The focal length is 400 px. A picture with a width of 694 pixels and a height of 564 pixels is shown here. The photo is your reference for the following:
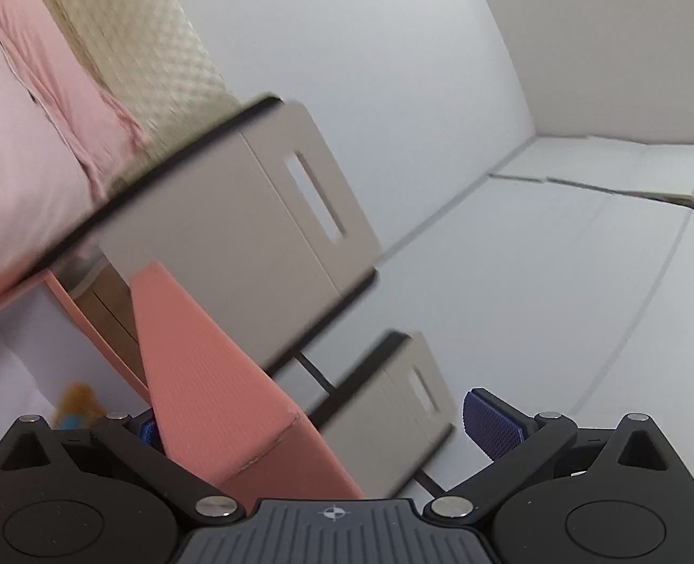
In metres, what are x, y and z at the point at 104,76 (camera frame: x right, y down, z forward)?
(-0.727, -0.633, 0.936)

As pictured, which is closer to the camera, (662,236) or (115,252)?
(115,252)

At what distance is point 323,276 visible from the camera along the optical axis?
0.61 metres

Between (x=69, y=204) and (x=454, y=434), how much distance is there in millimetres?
913

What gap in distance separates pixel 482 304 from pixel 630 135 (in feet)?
4.25

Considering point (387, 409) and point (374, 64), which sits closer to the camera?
point (387, 409)

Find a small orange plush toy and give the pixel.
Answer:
(78, 404)

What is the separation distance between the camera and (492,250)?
4.711 feet

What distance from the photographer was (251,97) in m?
1.29

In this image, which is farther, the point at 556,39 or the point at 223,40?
the point at 556,39

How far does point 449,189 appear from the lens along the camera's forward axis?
1.85 metres

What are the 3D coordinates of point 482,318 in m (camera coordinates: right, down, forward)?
(0.416, 0.111, 1.185)

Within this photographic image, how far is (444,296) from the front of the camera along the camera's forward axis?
1.36 meters

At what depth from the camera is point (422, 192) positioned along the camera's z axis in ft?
5.82

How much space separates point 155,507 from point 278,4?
1.63 metres

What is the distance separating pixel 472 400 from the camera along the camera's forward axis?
0.437ft

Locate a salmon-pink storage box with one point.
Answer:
(210,380)

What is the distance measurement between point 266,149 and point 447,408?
0.66 metres

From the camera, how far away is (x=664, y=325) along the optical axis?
800 mm
